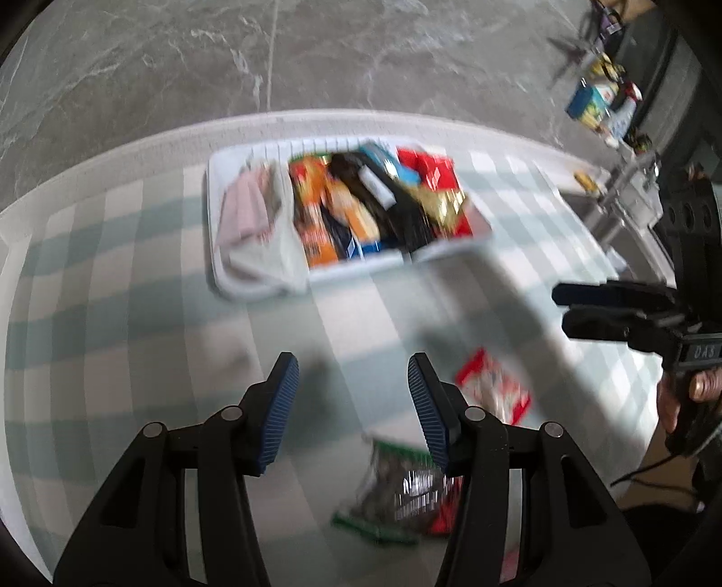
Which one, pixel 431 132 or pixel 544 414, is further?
pixel 431 132

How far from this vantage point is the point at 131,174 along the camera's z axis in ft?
0.858

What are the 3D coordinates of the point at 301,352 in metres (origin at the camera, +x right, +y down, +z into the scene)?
(-0.043, 0.051, 0.218)

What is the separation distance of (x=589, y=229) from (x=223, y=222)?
1.329 m

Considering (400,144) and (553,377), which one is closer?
(553,377)

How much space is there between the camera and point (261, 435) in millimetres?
68

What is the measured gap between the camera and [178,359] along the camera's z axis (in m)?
0.191

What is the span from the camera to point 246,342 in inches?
8.37

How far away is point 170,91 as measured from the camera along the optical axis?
0.702ft

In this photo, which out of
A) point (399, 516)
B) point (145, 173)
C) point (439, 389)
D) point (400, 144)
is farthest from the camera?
point (400, 144)

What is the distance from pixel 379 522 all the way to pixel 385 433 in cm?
7.4

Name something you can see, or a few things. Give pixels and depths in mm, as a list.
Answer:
- white basket (253, 289): 204 mm
- red-and-white candy packet (492, 388): 219 mm

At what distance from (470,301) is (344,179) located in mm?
189

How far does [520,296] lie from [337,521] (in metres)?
0.306

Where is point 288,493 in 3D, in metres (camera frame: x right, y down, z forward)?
(-0.048, 0.146, 0.155)

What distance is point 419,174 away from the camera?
0.322 metres

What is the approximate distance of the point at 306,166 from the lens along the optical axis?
0.263 m

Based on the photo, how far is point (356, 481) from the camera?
0.553 feet
